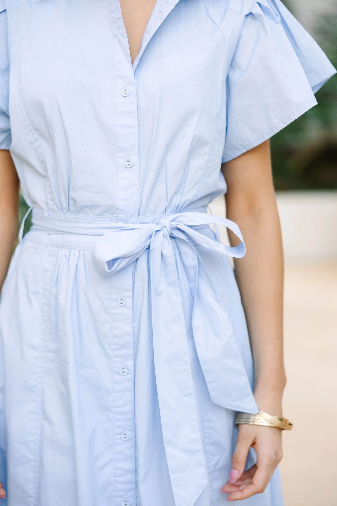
Width-wise, the belt tail at (219, 348) comes in at 46mm.
The longest measurement of the gold bangle is around 67mm.
The distance between the lens and the belt tail at (219, 348) is 945mm.
The z-distance from the camera to the gold bangle is 960mm.
